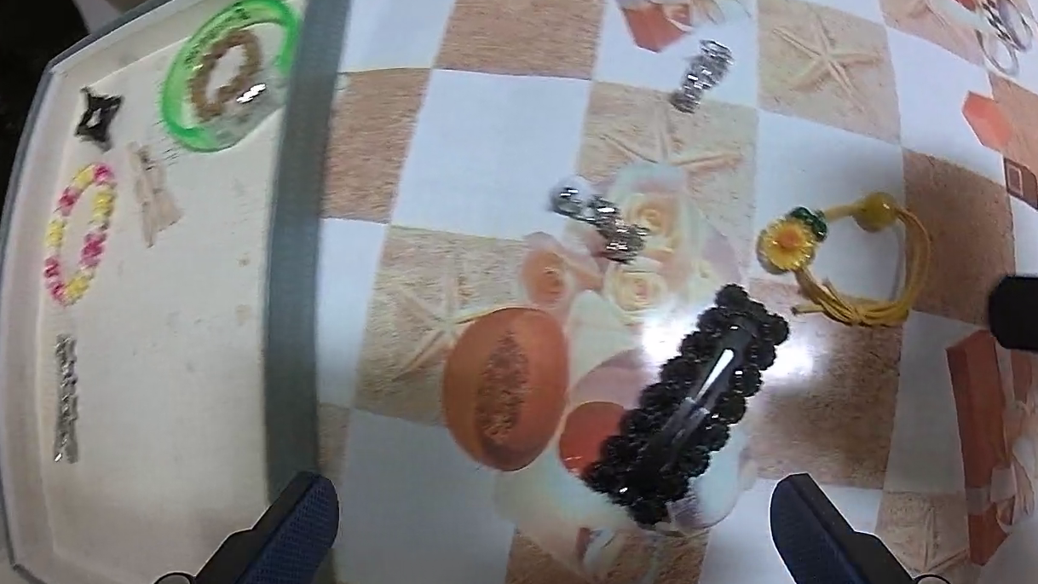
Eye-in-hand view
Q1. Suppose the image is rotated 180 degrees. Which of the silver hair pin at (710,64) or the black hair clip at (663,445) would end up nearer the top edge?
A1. the black hair clip

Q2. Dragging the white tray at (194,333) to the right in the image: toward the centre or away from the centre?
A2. toward the centre

